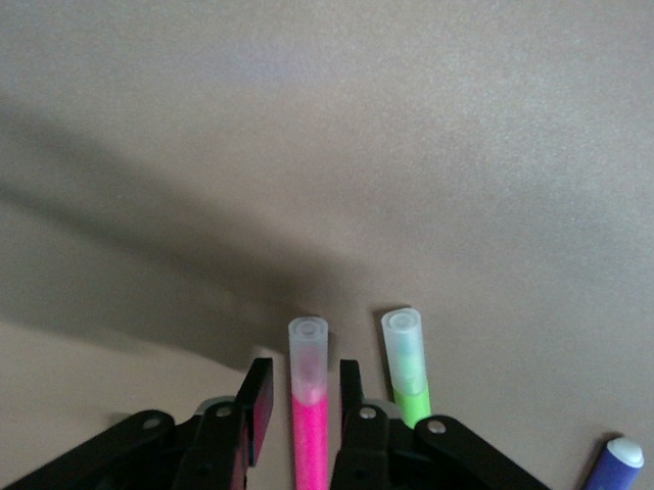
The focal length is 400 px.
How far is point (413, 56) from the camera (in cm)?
11.8
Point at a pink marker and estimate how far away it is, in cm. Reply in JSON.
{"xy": [310, 408], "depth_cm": 16.4}
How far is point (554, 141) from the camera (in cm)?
13.1
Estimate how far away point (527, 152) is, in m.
0.133
